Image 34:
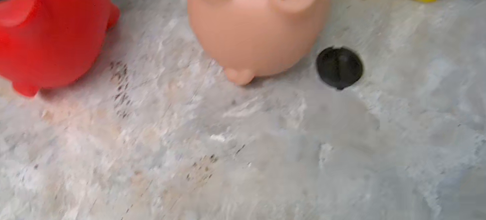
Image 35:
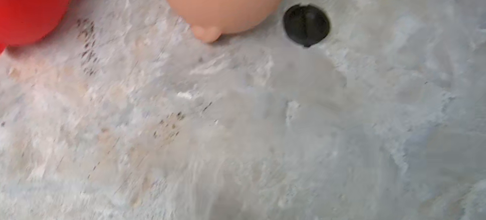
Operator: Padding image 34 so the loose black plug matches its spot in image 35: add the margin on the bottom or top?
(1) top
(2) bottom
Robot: (2)
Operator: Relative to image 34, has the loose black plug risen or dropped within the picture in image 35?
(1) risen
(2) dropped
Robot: (1)
